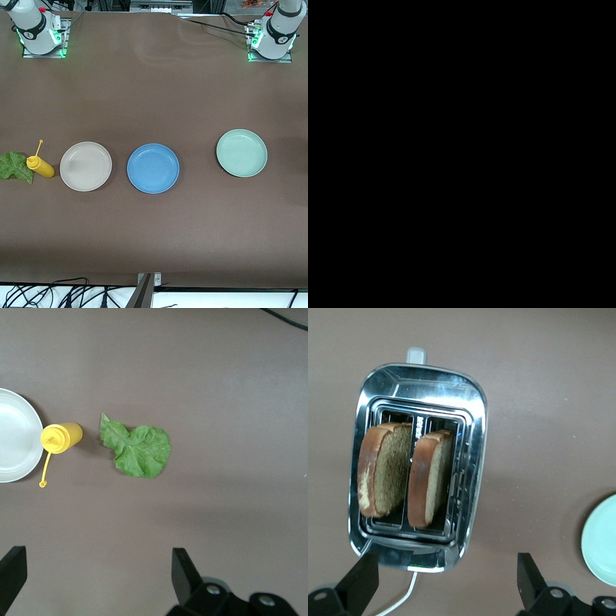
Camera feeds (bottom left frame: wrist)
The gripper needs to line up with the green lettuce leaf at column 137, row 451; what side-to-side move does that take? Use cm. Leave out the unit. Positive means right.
5.5
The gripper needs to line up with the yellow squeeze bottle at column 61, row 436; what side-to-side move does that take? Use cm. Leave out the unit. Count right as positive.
-7.4
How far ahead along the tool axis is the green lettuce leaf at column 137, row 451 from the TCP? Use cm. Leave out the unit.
36.7
